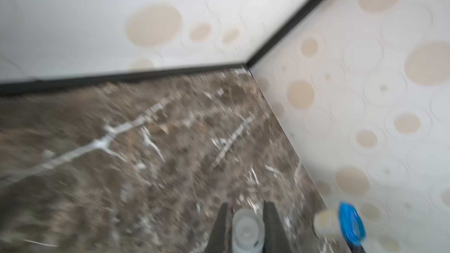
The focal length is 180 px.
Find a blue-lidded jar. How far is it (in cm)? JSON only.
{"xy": [351, 223], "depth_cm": 48.0}
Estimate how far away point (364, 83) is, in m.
0.563
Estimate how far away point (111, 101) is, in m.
0.331
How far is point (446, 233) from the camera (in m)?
0.529
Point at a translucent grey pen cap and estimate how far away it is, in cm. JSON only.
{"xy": [248, 229], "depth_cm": 7.3}
